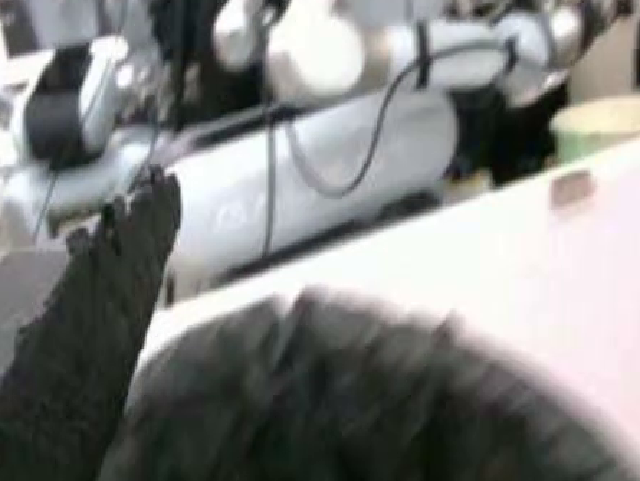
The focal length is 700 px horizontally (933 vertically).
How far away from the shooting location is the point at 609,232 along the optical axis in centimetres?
62.3

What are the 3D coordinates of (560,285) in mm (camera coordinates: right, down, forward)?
(218, 31, 616)

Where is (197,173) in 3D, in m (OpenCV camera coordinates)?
(-0.175, -0.075, 1.064)

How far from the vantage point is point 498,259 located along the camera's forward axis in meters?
0.592

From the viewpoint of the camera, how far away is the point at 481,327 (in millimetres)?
598

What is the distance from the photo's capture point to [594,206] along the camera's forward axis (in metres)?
0.615

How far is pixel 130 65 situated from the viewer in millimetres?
2526

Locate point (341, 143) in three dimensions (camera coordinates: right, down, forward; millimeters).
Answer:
(37, -113, 1087)

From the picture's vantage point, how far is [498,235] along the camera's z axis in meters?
0.589

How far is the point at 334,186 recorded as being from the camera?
109.2cm

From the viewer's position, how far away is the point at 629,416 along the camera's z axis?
26.22 inches

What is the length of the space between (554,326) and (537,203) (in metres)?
0.089

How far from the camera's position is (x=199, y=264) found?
107.3 centimetres

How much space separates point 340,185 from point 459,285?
1.721ft
